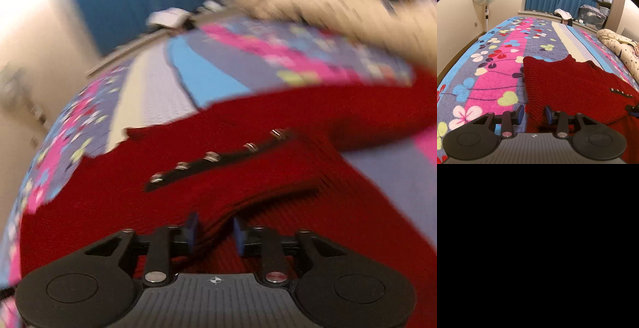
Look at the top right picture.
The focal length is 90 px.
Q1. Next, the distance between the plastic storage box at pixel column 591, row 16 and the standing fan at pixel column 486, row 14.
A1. 208.1 centimetres

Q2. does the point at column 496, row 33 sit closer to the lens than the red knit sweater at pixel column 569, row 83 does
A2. no

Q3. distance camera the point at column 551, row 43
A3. 46.6 centimetres

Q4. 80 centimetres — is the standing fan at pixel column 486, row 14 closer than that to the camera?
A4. no

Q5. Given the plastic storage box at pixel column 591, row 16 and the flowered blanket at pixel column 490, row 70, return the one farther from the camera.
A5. the plastic storage box

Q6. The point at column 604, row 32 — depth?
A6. 86.0 centimetres

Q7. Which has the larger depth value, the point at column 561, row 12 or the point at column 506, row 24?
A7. the point at column 561, row 12

